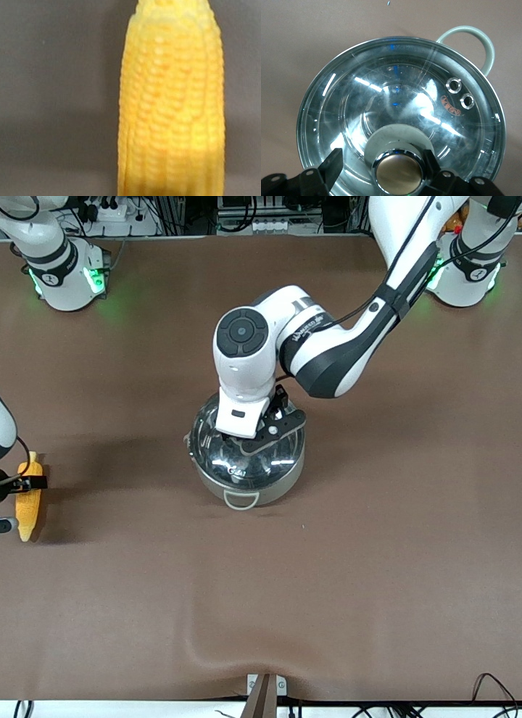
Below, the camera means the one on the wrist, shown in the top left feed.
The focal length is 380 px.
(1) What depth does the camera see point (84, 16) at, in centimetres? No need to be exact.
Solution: Roughly 18 cm from the viewpoint.
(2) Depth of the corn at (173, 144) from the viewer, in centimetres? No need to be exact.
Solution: Around 15 cm.
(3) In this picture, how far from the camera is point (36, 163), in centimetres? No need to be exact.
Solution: 22 cm, roughly.
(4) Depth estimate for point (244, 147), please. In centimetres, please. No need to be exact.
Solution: About 20 cm.
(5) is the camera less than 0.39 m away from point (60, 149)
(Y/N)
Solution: Y
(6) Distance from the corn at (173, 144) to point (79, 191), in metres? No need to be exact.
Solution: I'd say 0.09 m.
